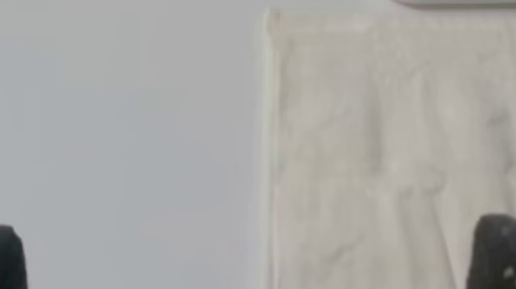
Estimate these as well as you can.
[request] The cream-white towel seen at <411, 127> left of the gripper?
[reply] no
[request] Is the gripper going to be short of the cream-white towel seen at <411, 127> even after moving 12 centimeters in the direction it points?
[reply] yes
